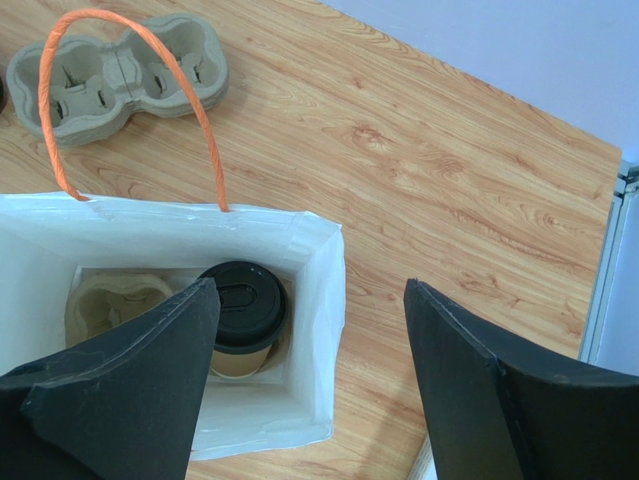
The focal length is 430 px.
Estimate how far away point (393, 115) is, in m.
0.564
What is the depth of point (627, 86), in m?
0.518
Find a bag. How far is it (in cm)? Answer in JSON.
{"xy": [0, 251], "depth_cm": 26.5}
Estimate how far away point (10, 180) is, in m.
0.463
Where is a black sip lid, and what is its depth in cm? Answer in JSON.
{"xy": [252, 294], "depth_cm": 37.4}
